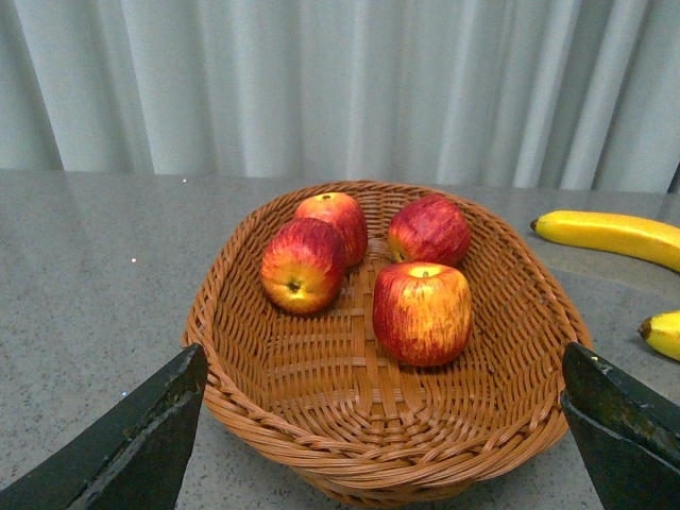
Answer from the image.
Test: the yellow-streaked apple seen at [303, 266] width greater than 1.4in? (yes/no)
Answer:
Yes
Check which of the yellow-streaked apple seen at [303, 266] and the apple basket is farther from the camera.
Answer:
The yellow-streaked apple is the farther one.
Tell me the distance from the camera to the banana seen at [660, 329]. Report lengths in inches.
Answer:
About 12.5in.
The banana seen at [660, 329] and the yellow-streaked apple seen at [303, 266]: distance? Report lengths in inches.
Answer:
It's about 10.7in.
